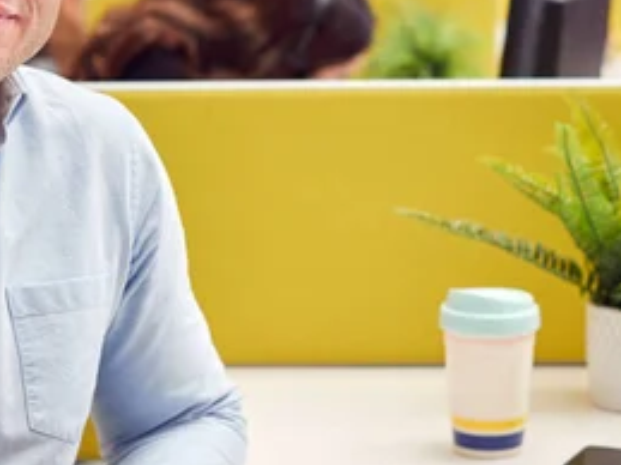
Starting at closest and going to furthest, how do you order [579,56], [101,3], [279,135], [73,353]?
[73,353]
[279,135]
[579,56]
[101,3]

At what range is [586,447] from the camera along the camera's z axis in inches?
63.6

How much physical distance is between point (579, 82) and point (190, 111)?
0.40 meters

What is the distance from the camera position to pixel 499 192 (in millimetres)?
1854

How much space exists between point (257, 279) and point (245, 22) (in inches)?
26.9

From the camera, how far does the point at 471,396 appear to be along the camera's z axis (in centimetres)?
159

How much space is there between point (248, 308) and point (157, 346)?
474 millimetres

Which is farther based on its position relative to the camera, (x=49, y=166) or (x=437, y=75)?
(x=437, y=75)

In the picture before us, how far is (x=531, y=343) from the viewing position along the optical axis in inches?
63.5

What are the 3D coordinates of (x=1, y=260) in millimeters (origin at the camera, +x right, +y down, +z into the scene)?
(-216, 19, 1256)

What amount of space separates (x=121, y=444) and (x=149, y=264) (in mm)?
162

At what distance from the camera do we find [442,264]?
1873 millimetres

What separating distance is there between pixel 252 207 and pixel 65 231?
1.89 feet

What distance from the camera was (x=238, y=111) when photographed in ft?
6.12

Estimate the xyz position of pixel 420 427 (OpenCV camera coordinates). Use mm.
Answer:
(103, 183, 1700)

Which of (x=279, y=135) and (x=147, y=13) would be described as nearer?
(x=279, y=135)

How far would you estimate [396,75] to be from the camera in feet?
8.54

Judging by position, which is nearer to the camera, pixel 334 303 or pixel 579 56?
pixel 334 303

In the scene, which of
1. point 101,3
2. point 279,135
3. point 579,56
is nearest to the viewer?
point 279,135

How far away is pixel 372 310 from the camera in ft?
6.21

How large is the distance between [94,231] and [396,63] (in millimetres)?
1340

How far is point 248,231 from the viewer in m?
1.88

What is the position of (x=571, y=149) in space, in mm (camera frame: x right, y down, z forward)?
(249, -79, 1724)
